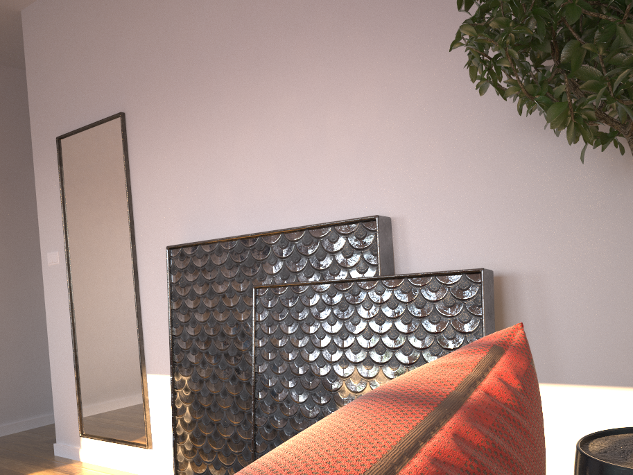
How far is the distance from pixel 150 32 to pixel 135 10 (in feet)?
0.62

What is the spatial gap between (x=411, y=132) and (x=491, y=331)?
807 mm

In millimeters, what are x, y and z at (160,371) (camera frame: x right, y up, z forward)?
(-839, -719, 3249)

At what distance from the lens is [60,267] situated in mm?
3847

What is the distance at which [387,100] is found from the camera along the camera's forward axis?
2.39 meters

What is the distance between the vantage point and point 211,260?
2.87 metres

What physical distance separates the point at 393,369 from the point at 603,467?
2.74ft

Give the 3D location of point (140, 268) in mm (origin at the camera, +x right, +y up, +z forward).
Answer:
(-965, -167, 3346)

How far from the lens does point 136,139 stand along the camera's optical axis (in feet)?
11.0

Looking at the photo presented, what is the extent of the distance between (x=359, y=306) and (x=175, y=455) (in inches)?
53.8

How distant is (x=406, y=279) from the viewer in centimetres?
216

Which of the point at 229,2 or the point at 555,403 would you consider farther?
the point at 229,2

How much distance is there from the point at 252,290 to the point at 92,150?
154 centimetres

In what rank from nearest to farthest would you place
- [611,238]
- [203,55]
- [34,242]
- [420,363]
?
1. [611,238]
2. [420,363]
3. [203,55]
4. [34,242]

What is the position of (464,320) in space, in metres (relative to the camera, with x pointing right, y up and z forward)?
(0.48, -0.27, 2.00)

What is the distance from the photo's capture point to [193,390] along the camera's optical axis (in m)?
2.90

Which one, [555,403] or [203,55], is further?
[203,55]

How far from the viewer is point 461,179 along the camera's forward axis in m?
2.21

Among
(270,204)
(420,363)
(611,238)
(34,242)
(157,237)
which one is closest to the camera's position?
(611,238)

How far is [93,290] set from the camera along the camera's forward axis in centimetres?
360

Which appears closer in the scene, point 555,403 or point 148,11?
point 555,403

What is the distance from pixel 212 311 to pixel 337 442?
262 centimetres

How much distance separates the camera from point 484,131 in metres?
2.16
